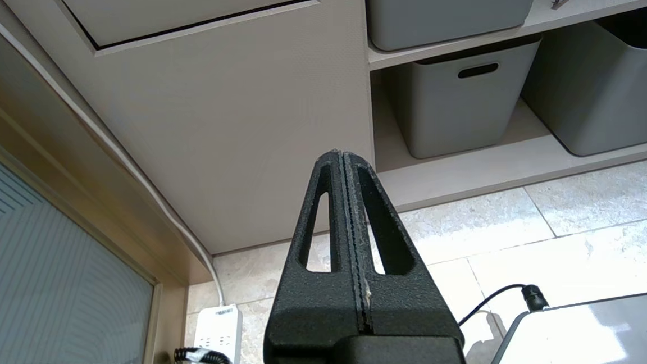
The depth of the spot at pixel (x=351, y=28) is 47.8 centimeters.
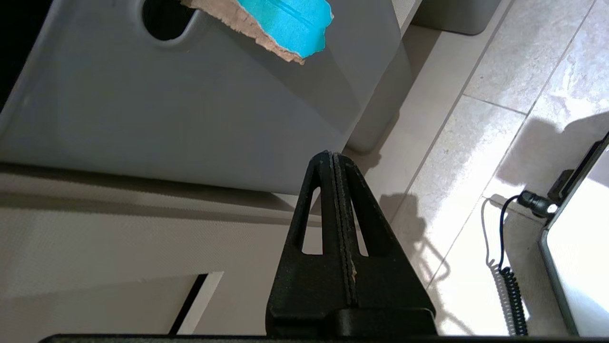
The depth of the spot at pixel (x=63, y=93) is 13.4 centimeters.
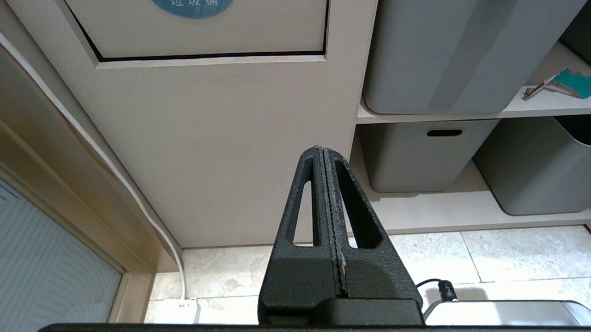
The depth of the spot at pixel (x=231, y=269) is 78.1 centimeters.
